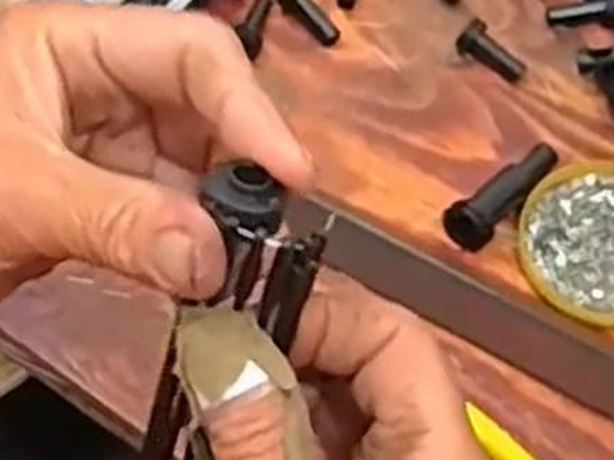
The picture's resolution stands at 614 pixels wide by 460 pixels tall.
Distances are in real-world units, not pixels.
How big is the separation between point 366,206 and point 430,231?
3.3 cm

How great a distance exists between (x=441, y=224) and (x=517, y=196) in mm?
38

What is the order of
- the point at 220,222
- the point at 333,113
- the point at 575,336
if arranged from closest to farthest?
the point at 220,222 < the point at 575,336 < the point at 333,113

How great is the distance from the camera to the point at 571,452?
1.622 feet

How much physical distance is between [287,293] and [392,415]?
0.04 m

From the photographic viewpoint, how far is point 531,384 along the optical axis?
0.51 meters

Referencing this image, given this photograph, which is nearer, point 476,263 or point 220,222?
point 220,222

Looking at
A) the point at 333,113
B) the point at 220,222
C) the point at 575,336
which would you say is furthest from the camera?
the point at 333,113

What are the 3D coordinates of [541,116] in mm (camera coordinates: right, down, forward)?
(118, -57, 586)

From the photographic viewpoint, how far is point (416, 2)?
2.052 ft

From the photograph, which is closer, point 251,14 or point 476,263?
point 476,263

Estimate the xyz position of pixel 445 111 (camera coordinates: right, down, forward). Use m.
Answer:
(0.070, -0.060, 0.584)

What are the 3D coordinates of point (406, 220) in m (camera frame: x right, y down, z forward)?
(0.048, -0.004, 0.551)

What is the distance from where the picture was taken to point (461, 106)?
58.6 cm

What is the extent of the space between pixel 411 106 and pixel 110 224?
0.35 meters

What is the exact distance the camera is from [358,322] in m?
0.27

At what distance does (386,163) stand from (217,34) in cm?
30.5

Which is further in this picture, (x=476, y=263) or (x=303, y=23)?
(x=303, y=23)

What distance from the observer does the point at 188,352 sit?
263mm

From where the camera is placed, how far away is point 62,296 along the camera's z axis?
1.706ft

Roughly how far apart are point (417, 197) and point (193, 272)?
0.32 metres

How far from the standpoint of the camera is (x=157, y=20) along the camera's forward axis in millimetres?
273

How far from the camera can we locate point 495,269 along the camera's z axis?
54.0 centimetres
